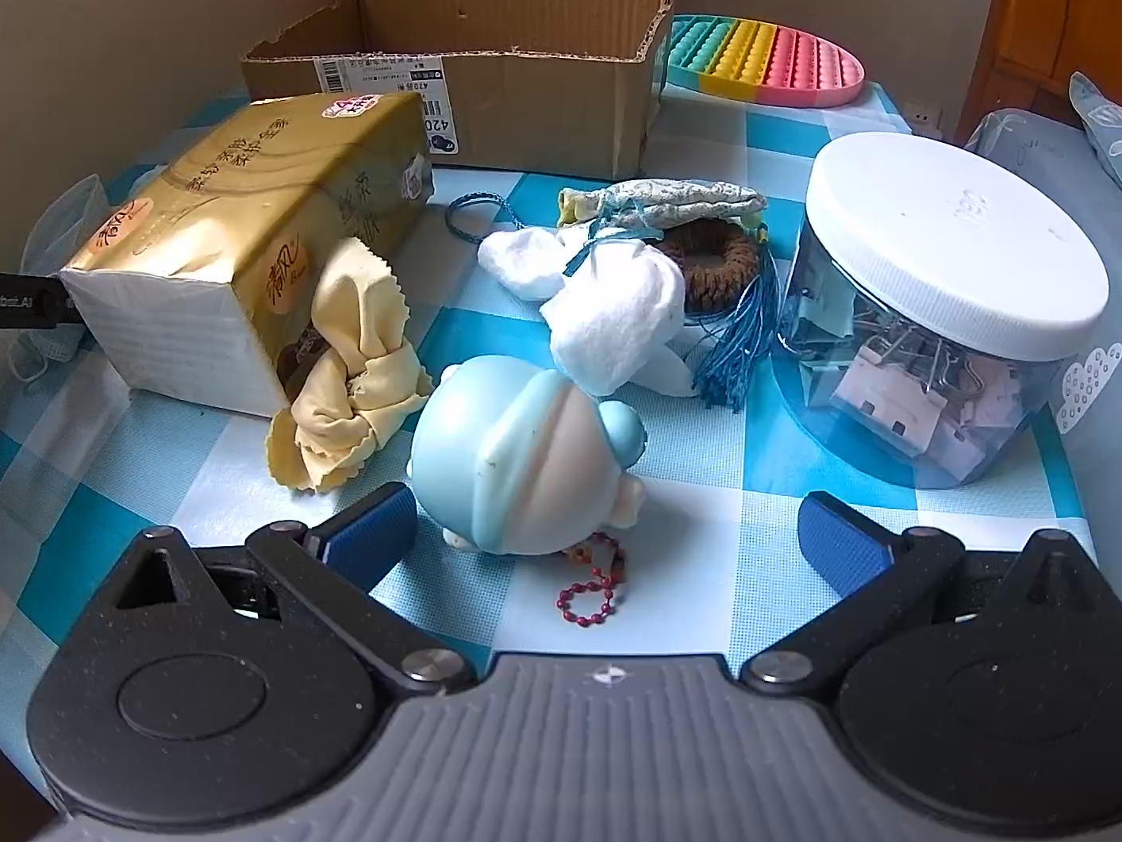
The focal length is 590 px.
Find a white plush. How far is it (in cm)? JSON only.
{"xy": [606, 305], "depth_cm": 15.6}
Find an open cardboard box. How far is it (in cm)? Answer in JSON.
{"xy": [503, 91], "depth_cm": 24.9}
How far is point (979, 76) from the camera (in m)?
0.821
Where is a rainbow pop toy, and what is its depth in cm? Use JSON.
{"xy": [765, 59], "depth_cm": 40.7}
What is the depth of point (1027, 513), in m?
0.152
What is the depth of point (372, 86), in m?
0.255
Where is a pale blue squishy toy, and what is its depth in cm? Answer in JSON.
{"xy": [527, 456], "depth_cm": 11.8}
